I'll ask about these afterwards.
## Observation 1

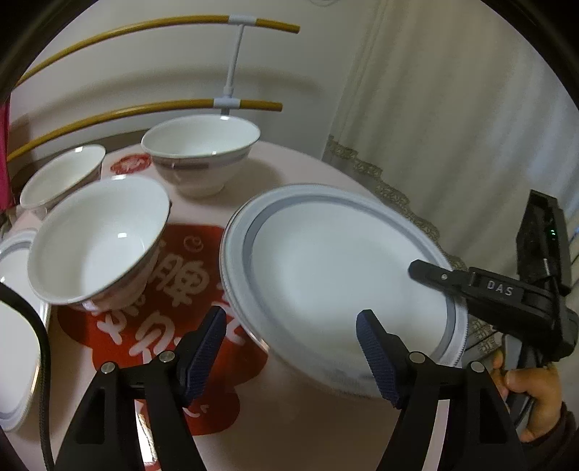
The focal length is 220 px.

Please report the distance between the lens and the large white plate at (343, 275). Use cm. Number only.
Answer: 16.5
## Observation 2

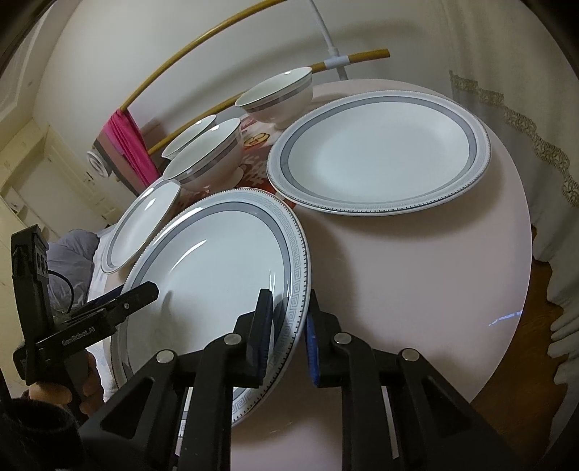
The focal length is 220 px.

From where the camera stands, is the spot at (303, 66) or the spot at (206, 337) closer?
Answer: spot at (206, 337)
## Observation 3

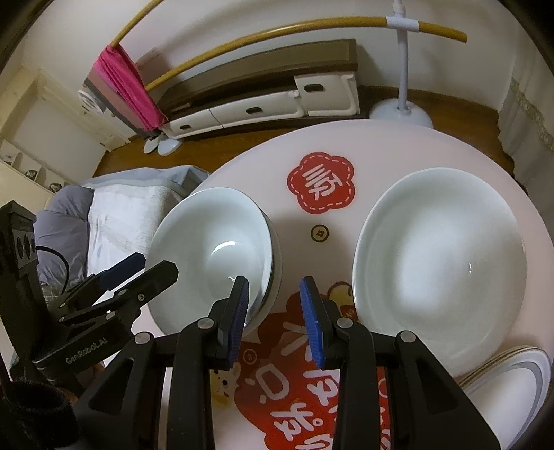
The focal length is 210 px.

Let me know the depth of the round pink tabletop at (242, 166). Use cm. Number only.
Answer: 25.9
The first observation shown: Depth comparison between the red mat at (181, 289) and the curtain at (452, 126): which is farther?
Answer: curtain
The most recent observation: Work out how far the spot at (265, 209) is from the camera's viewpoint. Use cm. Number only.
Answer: 22.5
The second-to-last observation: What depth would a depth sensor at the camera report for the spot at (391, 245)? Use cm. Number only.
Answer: 15.2
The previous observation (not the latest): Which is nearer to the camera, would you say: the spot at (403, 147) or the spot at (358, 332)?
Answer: spot at (358, 332)
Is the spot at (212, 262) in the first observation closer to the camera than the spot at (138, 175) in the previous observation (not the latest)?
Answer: yep
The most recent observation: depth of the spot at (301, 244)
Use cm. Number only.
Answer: 19.7
